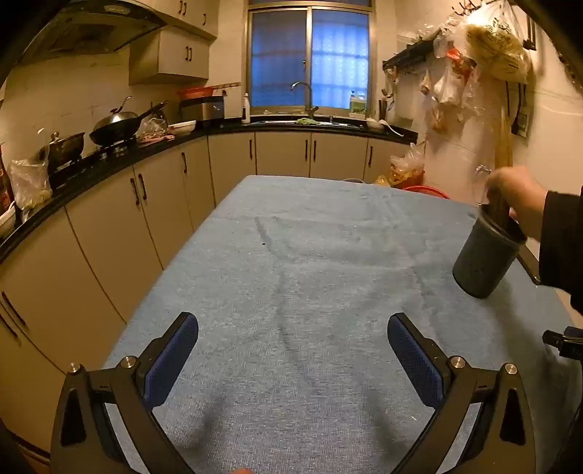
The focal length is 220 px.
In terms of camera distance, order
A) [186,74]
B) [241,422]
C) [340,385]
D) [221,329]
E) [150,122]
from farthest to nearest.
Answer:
[186,74] → [150,122] → [221,329] → [340,385] → [241,422]

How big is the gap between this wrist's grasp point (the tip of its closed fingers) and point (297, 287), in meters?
0.100

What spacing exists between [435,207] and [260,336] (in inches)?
18.59

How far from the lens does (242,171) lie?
1.482 metres

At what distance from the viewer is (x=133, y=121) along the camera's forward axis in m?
0.787

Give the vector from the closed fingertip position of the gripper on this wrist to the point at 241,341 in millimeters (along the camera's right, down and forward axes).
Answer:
(-41, 42, 45)

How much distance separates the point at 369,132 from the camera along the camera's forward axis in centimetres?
122.9

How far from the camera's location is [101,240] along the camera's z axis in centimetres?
62.6

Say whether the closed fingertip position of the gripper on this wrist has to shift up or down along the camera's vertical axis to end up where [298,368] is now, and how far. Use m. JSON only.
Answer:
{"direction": "down", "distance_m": 0.057}

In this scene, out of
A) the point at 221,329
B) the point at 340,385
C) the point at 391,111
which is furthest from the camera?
the point at 391,111

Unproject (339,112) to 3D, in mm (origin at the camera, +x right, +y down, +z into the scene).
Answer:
(433, -1223, 1693)

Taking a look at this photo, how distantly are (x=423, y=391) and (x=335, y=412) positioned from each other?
9.0 cm

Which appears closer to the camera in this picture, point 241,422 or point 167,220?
point 241,422

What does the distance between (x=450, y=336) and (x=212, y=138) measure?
1616mm

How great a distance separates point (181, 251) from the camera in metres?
0.272

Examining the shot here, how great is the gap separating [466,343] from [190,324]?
244 millimetres

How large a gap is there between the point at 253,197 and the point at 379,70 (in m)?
1.873

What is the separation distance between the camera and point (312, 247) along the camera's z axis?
288mm

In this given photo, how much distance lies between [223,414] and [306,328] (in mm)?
103

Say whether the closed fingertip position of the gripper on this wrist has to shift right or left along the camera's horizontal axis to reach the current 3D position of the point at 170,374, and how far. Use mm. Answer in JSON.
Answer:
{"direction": "left", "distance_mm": 49}

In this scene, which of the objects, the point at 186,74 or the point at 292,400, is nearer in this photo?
the point at 292,400

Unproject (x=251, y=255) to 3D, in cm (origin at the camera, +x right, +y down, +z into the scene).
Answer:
(-4.9, 0.6, 27.1)

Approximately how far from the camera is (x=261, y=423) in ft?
0.391

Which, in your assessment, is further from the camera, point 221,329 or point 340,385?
point 221,329

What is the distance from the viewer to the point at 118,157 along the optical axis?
0.704 m

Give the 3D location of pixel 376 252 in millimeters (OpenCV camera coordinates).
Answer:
(114, 4, 284)

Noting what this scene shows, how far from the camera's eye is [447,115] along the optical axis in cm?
75.2
